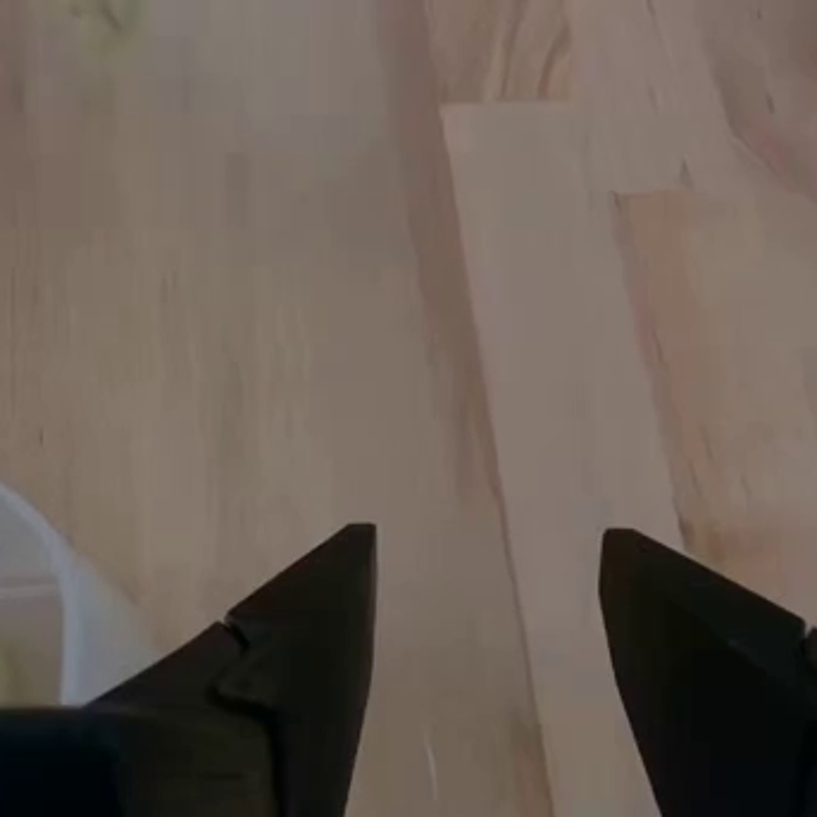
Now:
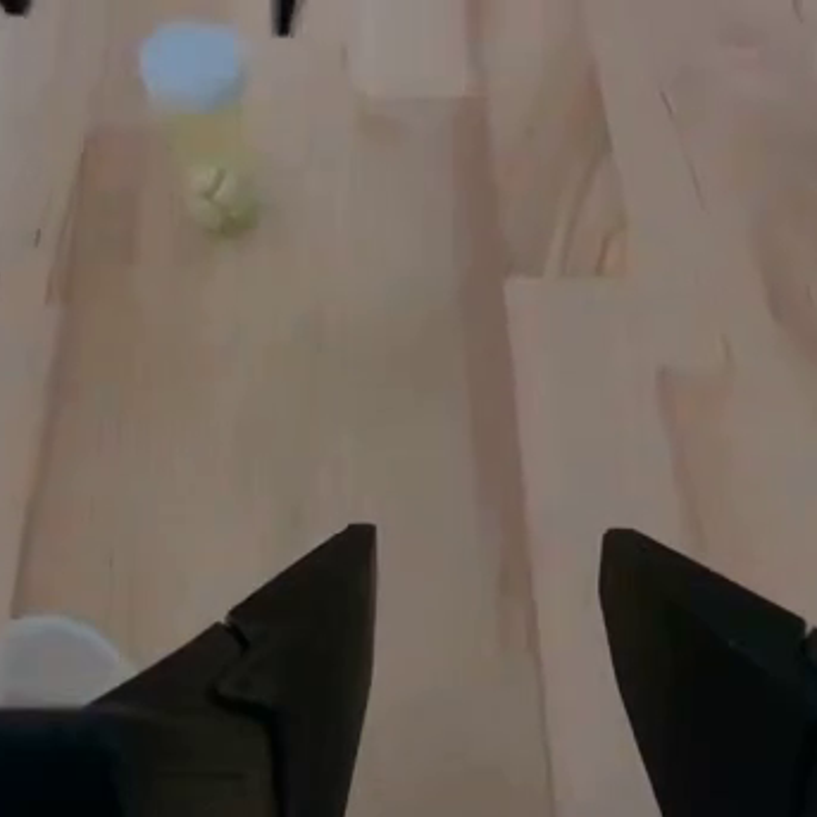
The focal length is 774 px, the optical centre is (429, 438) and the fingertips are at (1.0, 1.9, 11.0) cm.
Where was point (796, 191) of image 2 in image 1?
out of view
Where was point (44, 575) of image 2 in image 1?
out of view
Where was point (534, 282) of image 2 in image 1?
[474, 107]
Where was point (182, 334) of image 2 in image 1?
[88, 188]
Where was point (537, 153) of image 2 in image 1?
out of view
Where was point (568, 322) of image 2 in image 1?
[512, 149]
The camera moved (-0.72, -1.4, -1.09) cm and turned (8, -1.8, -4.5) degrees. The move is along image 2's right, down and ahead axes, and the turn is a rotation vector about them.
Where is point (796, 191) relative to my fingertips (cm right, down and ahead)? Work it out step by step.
Same point in image 1: out of view, so can't triangulate
Depth: about 28.4 cm
Right of the camera: about 13.6 cm
Down from the camera: about -9.2 cm
From the fingertips = (right, down, depth) - fingertips = (13.6, -9.2, 28.4) - (1.0, 1.9, 11.0) = (12.6, -11.1, 17.4) cm
Between the fingers? no
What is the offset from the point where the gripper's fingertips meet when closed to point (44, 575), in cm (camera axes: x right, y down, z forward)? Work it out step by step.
Same point in image 1: out of view, so can't triangulate
Depth: about 19.7 cm
Right of the camera = (x - centre x) * depth / focal length = (44 - 429) * 19.7 / 774 = -9.8 cm
Down from the camera = (y - centre y) * depth / focal length = (575 - 438) * 19.7 / 774 = 3.5 cm
From the fingertips = (right, down, depth) - fingertips = (-9.8, 3.5, 19.7) - (1.0, 1.9, 11.0) = (-10.8, 1.6, 8.7) cm
Between the fingers? no
